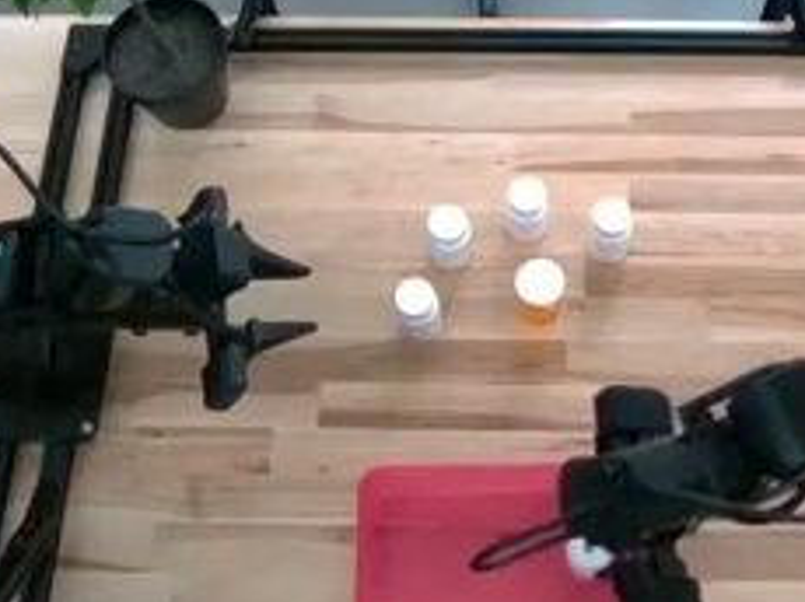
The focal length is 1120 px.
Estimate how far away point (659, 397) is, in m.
0.88
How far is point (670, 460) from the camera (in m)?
0.70
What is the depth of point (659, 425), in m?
0.86
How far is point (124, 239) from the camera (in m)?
0.78
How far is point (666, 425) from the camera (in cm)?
86.5
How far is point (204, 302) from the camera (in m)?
0.86
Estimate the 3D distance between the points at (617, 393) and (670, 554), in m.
0.12
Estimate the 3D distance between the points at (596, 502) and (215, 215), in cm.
36.3
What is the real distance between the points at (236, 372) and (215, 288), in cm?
6.7
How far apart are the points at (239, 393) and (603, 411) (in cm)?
28.1
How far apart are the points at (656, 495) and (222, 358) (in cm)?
36.1
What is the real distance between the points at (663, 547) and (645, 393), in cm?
11.8
